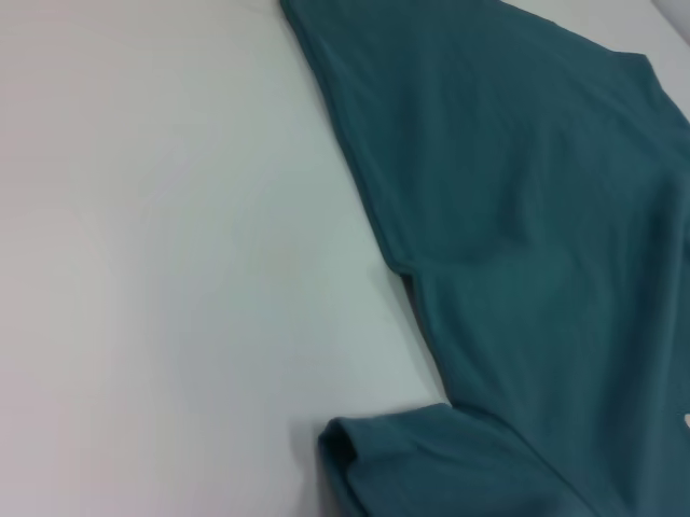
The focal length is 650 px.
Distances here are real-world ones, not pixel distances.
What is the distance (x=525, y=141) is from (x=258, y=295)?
0.30 meters

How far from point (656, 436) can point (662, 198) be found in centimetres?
26.8

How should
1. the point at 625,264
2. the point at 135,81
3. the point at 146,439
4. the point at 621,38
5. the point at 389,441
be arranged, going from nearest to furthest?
the point at 146,439 < the point at 389,441 < the point at 135,81 < the point at 625,264 < the point at 621,38

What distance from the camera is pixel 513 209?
0.42 metres

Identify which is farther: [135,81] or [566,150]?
[566,150]

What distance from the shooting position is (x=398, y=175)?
1.249 ft

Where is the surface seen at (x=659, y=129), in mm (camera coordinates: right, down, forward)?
(324, -135, 669)

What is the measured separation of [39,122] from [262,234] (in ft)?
0.34

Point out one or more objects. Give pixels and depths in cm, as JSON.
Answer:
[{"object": "curled sleeve hem", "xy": [342, 447], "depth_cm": 24.8}]

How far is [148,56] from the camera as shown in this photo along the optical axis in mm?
334

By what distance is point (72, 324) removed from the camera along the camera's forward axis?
0.23 metres

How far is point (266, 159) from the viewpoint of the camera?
33.2 centimetres

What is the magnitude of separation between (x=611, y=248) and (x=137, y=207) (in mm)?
330

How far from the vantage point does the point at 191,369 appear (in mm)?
237

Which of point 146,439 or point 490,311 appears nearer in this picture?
point 146,439

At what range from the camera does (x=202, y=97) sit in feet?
1.10

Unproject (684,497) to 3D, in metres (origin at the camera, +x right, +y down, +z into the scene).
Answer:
(0.170, 0.116, 0.326)

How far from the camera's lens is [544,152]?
0.50 m
